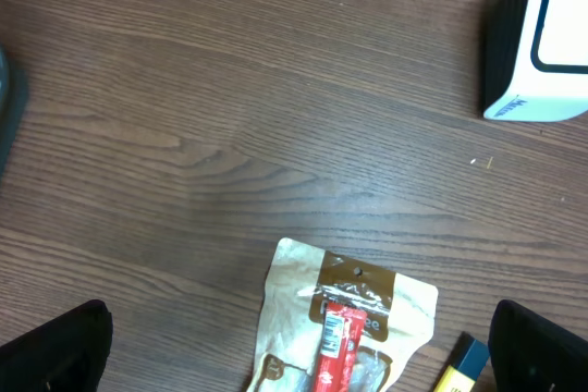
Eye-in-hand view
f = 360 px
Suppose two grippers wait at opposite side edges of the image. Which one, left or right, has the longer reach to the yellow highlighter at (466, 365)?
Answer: left
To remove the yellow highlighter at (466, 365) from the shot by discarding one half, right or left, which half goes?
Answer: right
